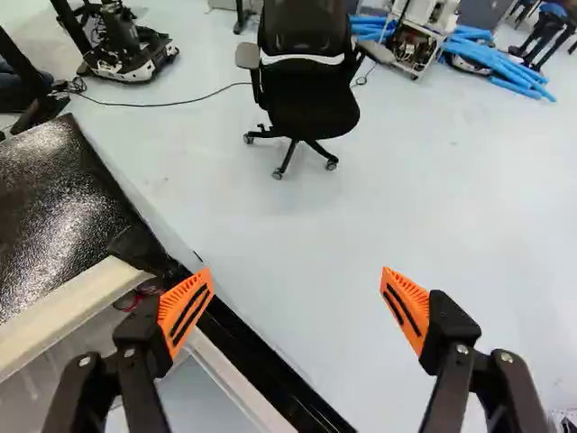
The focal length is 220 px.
How far from the camera would you say point <516, 49> is? Report lengths in meters.
Point <516, 49> appears at a camera distance of 2.53 m.
camera-to-point <416, 98> minus camera-to-point <515, 409>? Report lengths in meters.
Along the optical axis, point <416, 98> is offset behind point <515, 409> by 1.93 m.
Of point <462, 37> and point <173, 209>, which sits deeper in the scene?
As for point <462, 37> and point <173, 209>, the farther away is point <462, 37>.
